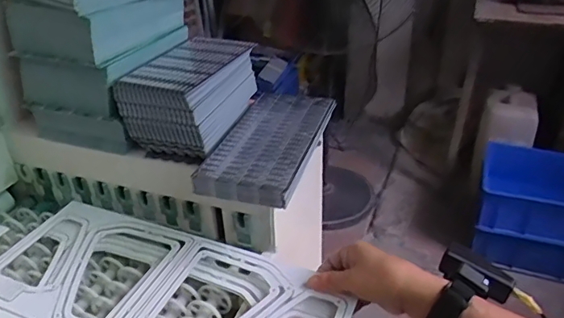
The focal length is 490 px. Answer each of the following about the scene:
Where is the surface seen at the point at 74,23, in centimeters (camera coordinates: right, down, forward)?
(-23.3, -15.3, 54.8)

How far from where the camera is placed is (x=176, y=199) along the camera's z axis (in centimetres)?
62.5

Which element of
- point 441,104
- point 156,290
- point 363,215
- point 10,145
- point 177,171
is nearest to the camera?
point 156,290

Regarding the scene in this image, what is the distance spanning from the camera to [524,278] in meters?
1.78

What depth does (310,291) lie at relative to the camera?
52.1cm

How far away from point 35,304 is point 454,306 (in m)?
0.43

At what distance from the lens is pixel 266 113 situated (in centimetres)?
66.4

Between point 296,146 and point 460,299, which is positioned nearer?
point 460,299

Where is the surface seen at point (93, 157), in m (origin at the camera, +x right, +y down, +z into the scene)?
(-0.251, -0.002, 0.651)

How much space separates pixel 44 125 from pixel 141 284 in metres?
0.28

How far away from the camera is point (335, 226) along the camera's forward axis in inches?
84.48

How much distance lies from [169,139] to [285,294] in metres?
0.22

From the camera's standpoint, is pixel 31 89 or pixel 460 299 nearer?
pixel 460 299

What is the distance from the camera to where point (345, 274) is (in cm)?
50.4

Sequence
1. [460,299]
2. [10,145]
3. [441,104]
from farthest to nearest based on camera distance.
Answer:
[441,104] > [10,145] > [460,299]

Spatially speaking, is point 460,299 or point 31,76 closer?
point 460,299

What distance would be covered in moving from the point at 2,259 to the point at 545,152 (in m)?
1.91

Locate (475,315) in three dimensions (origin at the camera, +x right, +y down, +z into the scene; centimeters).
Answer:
(18.0, 14.6, 45.3)

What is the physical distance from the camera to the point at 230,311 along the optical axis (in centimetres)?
55.4

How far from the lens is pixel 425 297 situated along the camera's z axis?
0.48m

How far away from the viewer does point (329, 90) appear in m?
2.92

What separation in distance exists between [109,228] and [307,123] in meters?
0.29

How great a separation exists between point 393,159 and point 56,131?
221.8 centimetres
